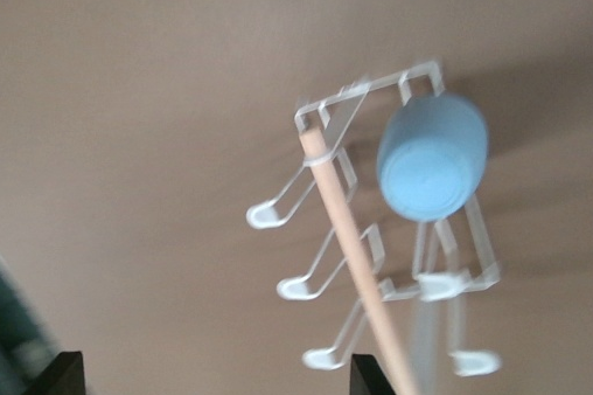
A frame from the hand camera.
Looking through the camera, the light blue cup at column 432, row 157 is about 25.7 cm away.
The estimated width of the light blue cup at column 432, row 157 is 6.5 cm.
Relative to the camera, the wooden rod at column 313, row 140 sits at a depth of 27.2 cm.
